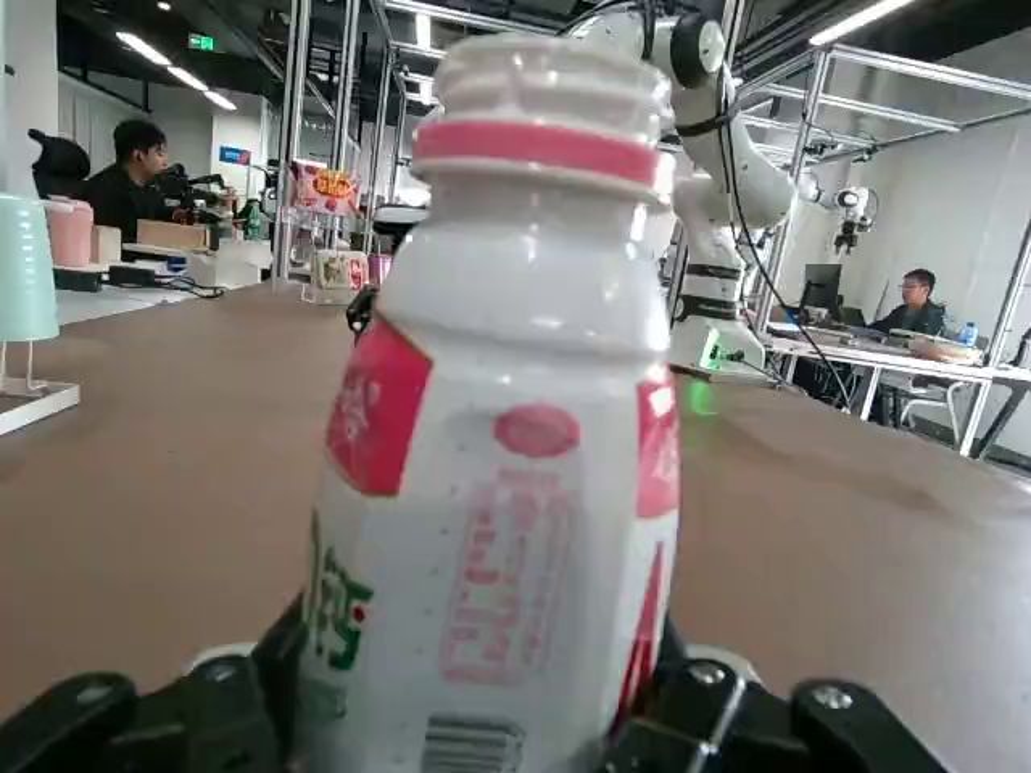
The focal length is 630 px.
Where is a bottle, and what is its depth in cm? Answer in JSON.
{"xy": [500, 500], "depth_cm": 8.5}
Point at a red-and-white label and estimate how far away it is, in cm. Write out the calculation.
Pixel: (374, 414)
Opposite edges: (355, 488), (397, 331)
Span in pixels = sqrt((397 - 355)^2 + (488 - 331)^2) = 163 px
Physical span: about 2.3 cm
Depth = focal length * physical span / span in pixels = 630 * 2.3 / 163 = 8.9 cm
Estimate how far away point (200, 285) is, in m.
1.44
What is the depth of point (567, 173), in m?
0.09
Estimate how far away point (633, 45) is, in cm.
89.6
